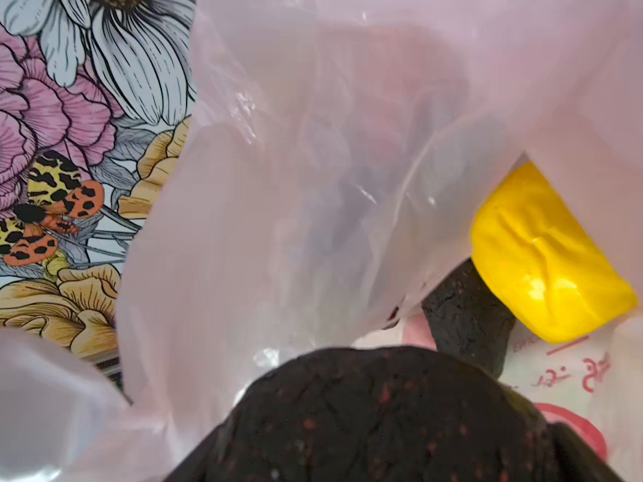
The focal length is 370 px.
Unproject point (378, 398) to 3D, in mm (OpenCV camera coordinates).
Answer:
(13, 32, 80)

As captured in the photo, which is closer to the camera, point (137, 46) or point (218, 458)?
point (218, 458)

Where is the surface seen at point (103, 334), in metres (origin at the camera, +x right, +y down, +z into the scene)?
(-0.327, 0.134, 0.655)

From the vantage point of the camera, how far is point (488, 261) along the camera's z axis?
147mm

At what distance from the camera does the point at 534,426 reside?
0.247 ft

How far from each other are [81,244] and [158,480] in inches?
18.64

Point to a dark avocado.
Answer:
(376, 432)

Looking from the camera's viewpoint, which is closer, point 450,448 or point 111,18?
point 450,448

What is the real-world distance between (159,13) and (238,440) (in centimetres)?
46.2

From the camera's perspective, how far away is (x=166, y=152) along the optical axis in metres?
0.524

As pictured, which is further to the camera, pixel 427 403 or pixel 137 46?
pixel 137 46

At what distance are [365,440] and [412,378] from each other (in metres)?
0.017

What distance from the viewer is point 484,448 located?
0.070 meters

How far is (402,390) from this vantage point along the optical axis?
0.081 metres

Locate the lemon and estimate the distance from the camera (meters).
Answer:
[548,256], 0.131 meters

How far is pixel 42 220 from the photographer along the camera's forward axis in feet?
1.672

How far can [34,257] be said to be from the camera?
533mm

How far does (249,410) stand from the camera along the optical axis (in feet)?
0.287
